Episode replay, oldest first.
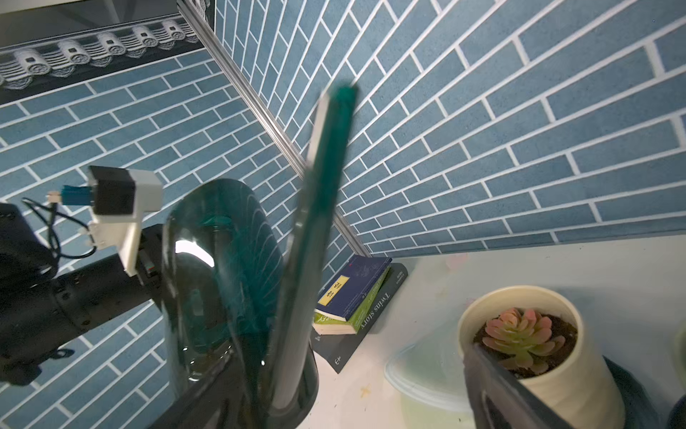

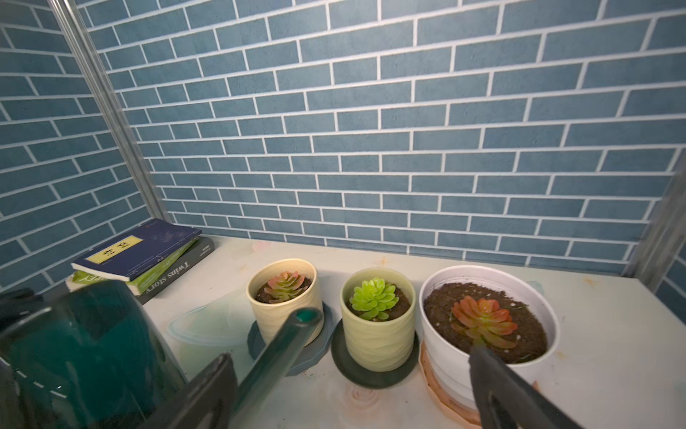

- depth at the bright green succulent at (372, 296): 13 inches.
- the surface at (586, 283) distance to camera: 17 inches.
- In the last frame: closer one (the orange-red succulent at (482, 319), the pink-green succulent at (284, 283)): The orange-red succulent.
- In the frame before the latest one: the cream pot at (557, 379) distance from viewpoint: 7 inches.
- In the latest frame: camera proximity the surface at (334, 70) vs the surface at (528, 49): The surface at (528, 49).
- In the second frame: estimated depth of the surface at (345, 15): 17 inches.
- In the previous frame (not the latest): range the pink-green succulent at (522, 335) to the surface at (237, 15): 34 inches.
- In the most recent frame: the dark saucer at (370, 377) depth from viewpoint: 13 inches.
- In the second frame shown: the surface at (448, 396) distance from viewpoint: 11 inches.
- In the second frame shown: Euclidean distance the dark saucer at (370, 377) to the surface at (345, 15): 21 inches.
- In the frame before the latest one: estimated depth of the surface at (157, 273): 9 inches.
